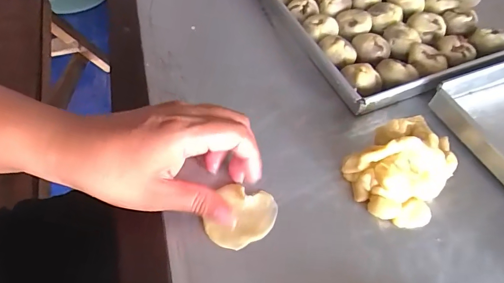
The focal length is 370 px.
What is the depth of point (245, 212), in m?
0.29
